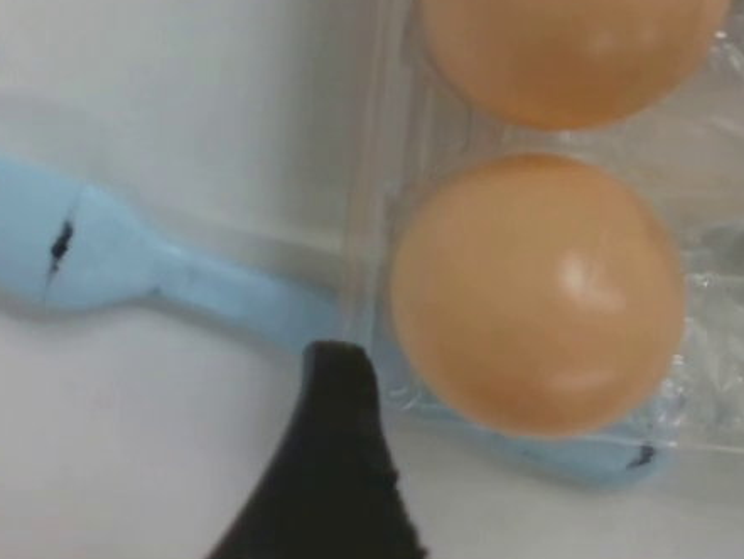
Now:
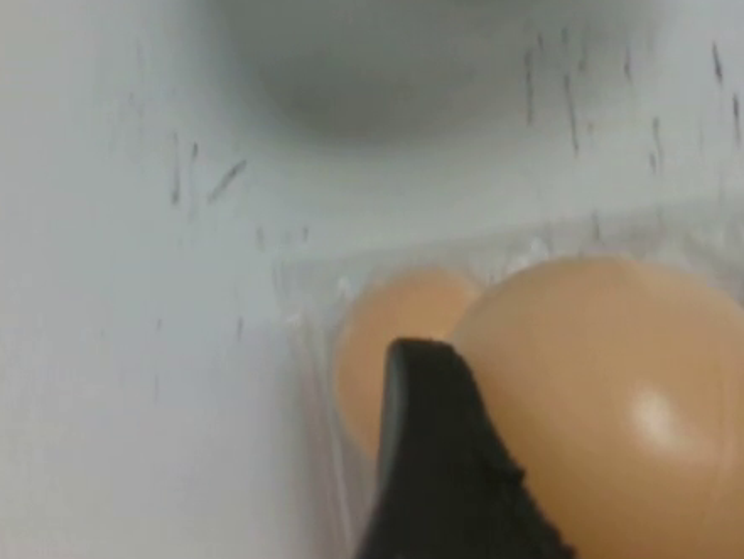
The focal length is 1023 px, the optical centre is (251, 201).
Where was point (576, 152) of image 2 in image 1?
out of view
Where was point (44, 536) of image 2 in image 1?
out of view
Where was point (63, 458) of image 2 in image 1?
out of view
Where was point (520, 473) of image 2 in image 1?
on the gripper
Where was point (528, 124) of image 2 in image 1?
out of view
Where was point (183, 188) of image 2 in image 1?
out of view
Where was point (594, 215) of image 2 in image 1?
out of view
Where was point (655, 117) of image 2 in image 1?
out of view
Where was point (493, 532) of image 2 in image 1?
on the gripper
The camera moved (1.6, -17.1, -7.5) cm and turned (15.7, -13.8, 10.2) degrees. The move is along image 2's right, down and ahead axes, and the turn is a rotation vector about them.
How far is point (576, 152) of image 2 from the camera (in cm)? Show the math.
Match in image 1: out of view, so can't triangulate
Depth by eye ≈ 26.7 cm
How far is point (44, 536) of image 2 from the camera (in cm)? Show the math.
Match in image 1: out of view, so can't triangulate
Depth by eye ≈ 31.2 cm
